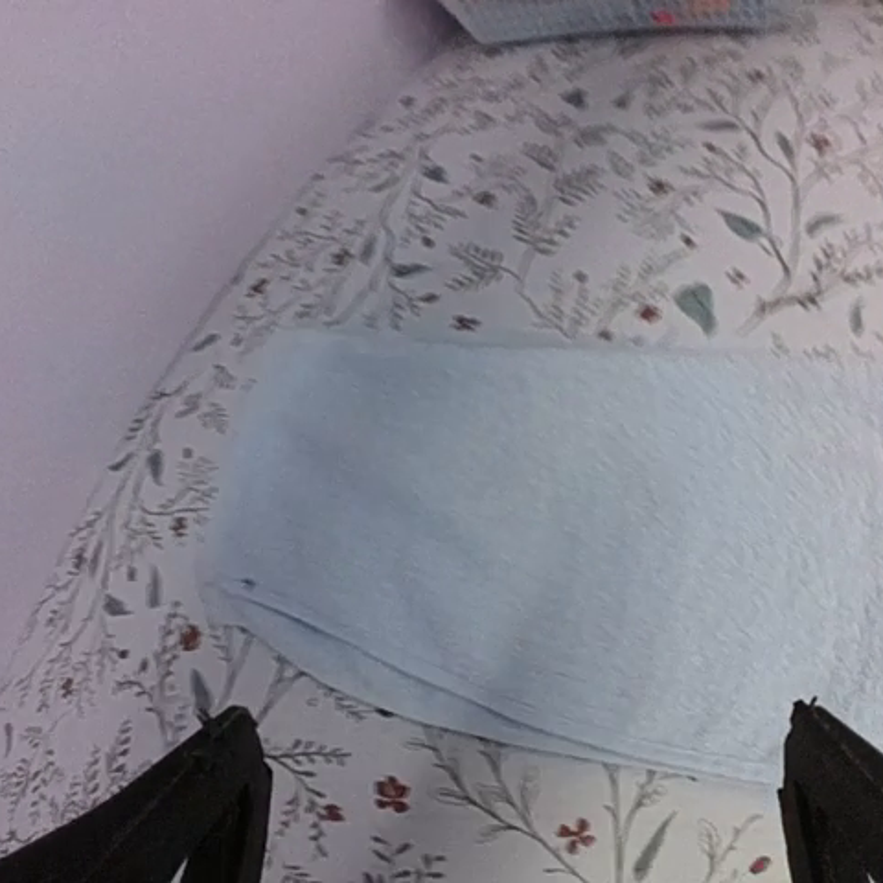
Input: Compute the x-y correction (tool frame, no approach) needed to point the gripper at the flowered cover at pixel (x=882, y=184). Give it in mm. Reply in plain English.
Output: Move 201 mm to the right and 86 mm up to align with the flowered cover at pixel (x=882, y=184).
Input: how far the light blue terry towel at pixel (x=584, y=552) from gripper fingers
Give it in mm. Reply in plain English.
Output: Looks like 162 mm.
Input: How far ahead, along the approach direction, is the flowered cover at pixel (x=882, y=184) from the gripper fingers, in mm? Reply in plain English.
Output: Looks like 265 mm.
